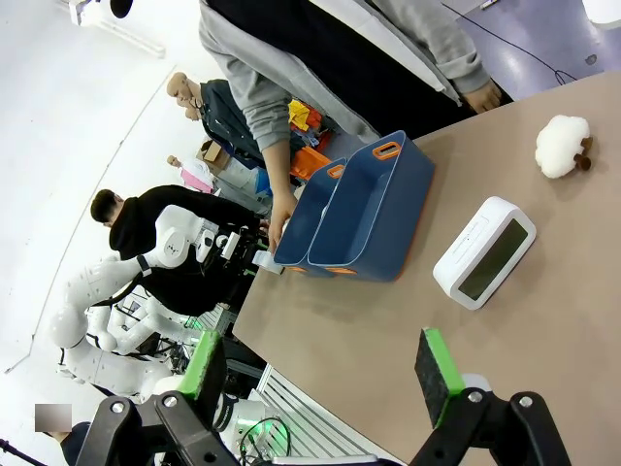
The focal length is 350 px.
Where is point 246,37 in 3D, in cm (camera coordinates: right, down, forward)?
(-14.0, -43.9, 67.5)

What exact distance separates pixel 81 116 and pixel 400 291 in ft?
16.731

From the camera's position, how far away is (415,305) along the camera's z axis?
523mm

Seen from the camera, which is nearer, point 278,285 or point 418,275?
point 418,275

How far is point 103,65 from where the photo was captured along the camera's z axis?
13.514 feet

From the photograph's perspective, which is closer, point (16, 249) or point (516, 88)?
point (516, 88)

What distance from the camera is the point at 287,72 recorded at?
721mm

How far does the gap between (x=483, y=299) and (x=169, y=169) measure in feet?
16.532

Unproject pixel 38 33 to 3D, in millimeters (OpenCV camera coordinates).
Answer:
(-4110, -3099, 3477)

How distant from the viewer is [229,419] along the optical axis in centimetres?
98.8

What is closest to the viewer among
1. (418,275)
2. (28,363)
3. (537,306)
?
(537,306)

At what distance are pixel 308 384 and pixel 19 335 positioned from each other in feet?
15.439

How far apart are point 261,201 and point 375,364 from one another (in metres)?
5.212

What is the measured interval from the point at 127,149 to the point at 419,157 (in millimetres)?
4830

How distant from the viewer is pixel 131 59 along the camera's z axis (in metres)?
4.360

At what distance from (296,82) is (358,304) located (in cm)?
49.7

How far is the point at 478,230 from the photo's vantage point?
1.262 feet

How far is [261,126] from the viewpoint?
877mm

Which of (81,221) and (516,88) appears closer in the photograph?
(516,88)

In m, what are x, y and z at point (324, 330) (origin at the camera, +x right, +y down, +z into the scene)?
(0.027, 0.189, 0.718)

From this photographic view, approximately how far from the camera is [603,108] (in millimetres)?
338

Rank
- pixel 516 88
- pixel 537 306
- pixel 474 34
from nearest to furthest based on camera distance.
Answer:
pixel 537 306, pixel 516 88, pixel 474 34

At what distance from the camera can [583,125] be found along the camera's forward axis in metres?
0.336
